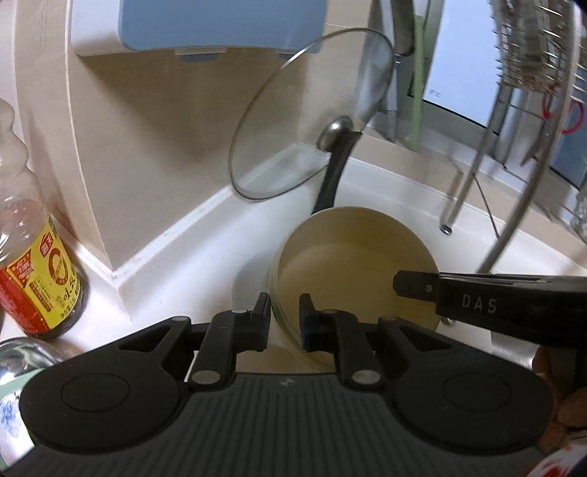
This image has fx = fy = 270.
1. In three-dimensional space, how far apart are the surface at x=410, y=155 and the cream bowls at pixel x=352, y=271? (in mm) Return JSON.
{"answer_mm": 413}
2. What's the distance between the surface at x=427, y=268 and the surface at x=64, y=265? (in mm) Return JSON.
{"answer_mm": 342}
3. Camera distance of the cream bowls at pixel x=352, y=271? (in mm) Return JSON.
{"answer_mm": 204}
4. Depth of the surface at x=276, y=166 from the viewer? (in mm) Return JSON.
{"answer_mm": 504}
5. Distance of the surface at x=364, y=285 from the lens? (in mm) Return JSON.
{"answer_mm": 200}
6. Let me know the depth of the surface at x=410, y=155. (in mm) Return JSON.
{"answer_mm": 509}
